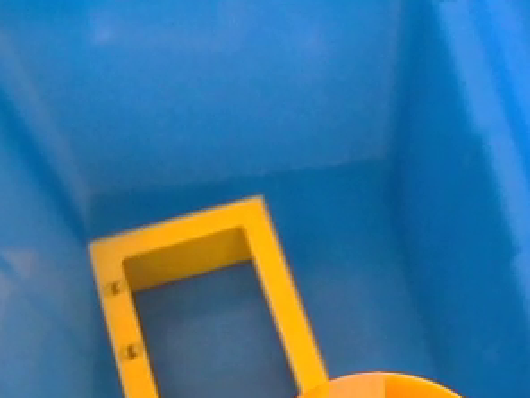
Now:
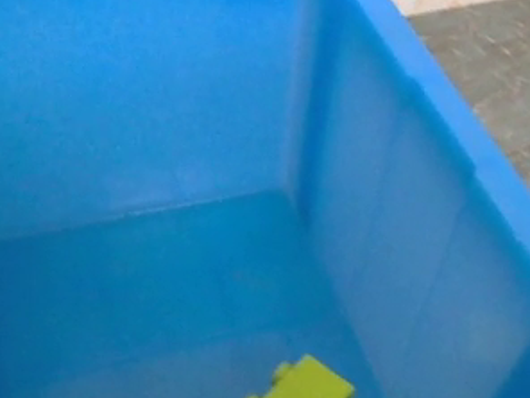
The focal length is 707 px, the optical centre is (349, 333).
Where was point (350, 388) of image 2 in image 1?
out of view
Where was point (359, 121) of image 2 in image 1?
out of view
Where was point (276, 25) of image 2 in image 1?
out of view
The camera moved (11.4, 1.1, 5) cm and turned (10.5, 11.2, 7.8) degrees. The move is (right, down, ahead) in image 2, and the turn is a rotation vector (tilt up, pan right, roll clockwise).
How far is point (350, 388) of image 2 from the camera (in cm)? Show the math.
Same point in image 1: out of view, so can't triangulate
Estimated depth ~ 21.8 cm
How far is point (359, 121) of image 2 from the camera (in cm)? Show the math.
Same point in image 1: out of view, so can't triangulate
Estimated depth ~ 22.4 cm
